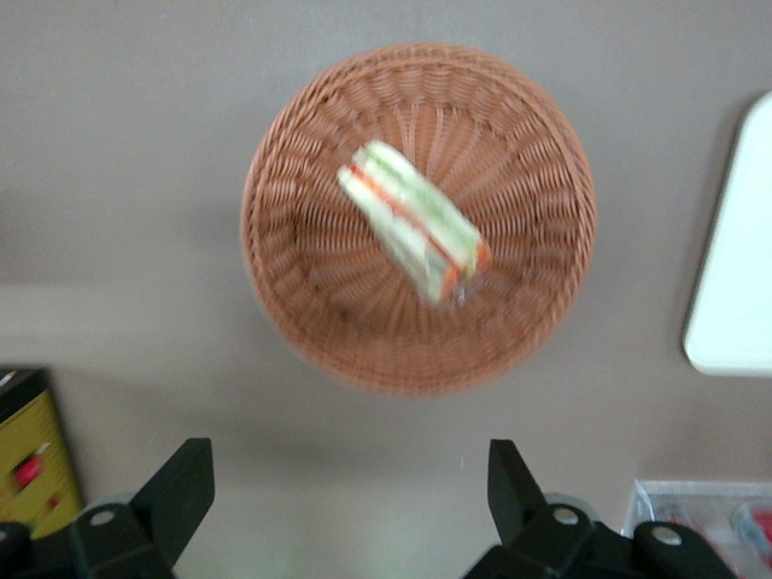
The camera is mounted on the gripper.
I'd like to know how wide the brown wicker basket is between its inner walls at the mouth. about 0.27 m
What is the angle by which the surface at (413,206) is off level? about 51 degrees
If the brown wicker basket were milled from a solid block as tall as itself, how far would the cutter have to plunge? about 0.04 m
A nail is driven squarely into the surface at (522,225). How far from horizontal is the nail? about 87 degrees
